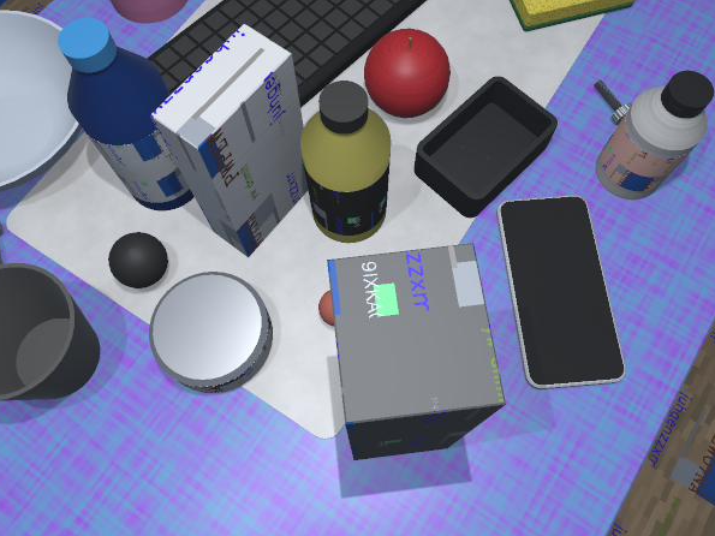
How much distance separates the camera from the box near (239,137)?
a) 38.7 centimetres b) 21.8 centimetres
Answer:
a
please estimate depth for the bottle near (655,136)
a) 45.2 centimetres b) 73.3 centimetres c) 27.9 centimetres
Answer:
a
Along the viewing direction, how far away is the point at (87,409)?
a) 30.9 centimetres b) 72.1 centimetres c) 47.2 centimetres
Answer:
c
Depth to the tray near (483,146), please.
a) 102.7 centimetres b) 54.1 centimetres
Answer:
b
